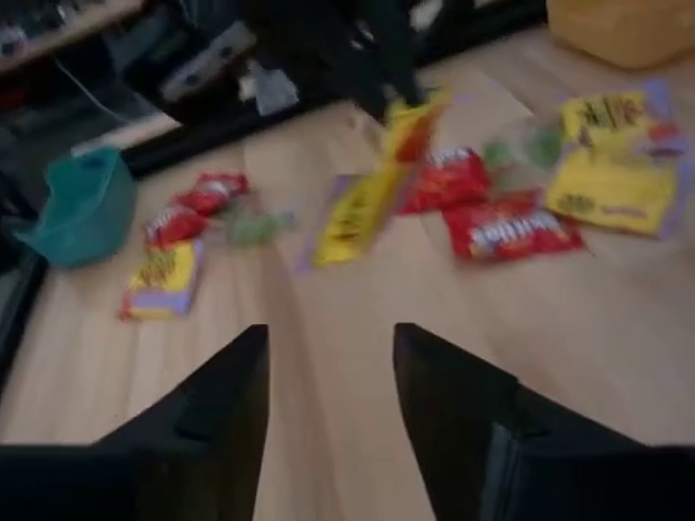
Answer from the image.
(1) Where's the yellow packet at (616, 190) relative to the claw, left or right? Answer in a sentence.
Solution: To bring the tool in line with the yellow packet at (616, 190), nudge it right.
(2) Would the gripper have to move left or right to meet the teal bin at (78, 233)? Answer in a sentence.
Solution: In this image, the teal bin sits on the gripper's left.
(3) For the next grasp on the red packet at (448, 183), shift left or shift right? Answer in a sentence.
Solution: In the photo, the red packet at (448, 183) is found to the right of the gripper.
(4) camera to the teal bin distance pls
I need it in meters. Use a full sentence.
Solution: The camera's distance to the teal bin comes out to 0.475 m.
(5) How far from the camera would you say the red packet at (448, 183) is (meters)? Answer in a sentence.
Solution: The camera sees the red packet at (448, 183) at a depth of 0.376 m.
